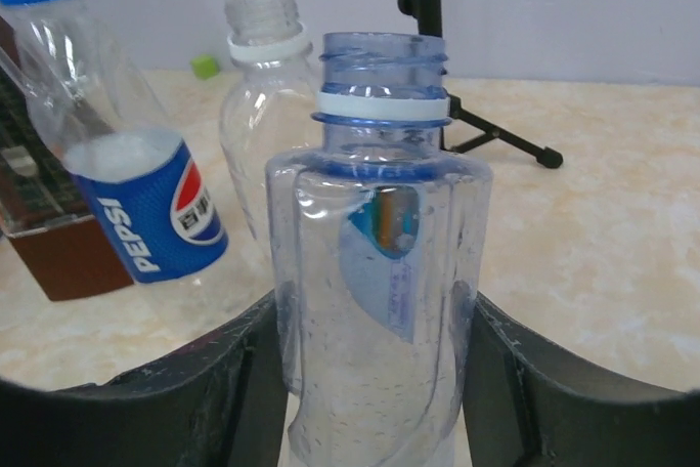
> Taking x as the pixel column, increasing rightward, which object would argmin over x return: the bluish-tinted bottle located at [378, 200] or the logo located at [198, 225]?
the logo
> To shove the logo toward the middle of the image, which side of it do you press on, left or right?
left
